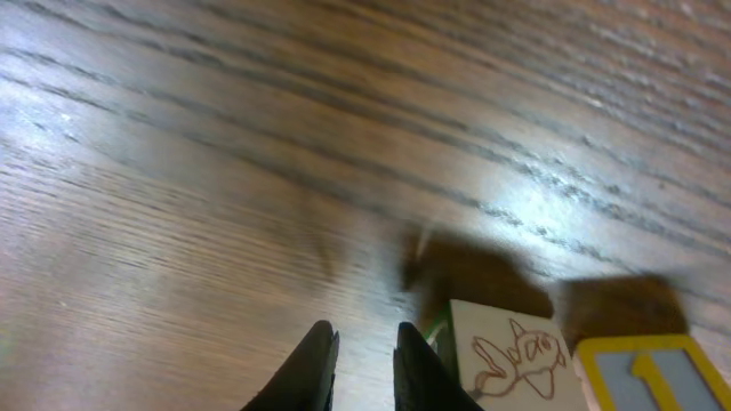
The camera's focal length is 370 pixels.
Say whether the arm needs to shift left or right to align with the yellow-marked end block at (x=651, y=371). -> right
